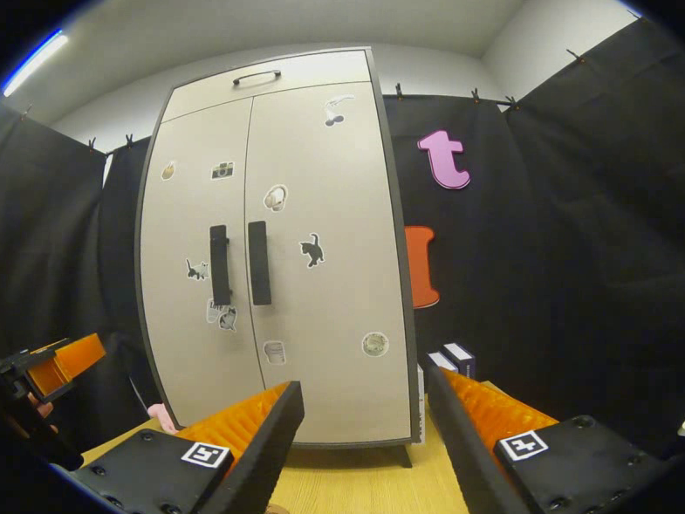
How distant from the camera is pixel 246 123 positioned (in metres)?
0.467

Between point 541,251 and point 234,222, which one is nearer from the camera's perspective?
point 234,222

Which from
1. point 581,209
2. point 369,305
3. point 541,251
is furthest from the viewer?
point 541,251

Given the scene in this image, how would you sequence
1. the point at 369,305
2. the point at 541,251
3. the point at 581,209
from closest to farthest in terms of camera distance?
the point at 369,305 < the point at 581,209 < the point at 541,251

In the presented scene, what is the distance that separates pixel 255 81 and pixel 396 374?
0.732 meters

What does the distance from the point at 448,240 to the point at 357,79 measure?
0.666m

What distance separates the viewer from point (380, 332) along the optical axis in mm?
419

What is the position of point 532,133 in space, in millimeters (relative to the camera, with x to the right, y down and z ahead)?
(793, -601, 866)

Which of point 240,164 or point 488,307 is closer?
point 240,164

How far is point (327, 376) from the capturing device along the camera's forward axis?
417 millimetres

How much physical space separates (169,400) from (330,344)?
408 mm

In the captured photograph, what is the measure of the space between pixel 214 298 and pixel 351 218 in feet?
0.856

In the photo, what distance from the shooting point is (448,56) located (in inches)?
54.59

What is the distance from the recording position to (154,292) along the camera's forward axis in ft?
1.492

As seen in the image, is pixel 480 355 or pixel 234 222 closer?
pixel 234 222

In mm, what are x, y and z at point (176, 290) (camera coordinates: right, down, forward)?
(-308, 68, 449)

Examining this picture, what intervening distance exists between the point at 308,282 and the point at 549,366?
3.711 ft

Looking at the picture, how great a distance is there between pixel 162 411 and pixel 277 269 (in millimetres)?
626

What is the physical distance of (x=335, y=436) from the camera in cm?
41.3

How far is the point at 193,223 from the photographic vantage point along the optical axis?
17.84 inches

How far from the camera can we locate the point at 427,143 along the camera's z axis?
0.938 meters

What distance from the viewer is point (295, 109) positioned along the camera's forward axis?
460 mm

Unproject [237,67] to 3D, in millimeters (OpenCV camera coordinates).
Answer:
(-266, -529, 502)
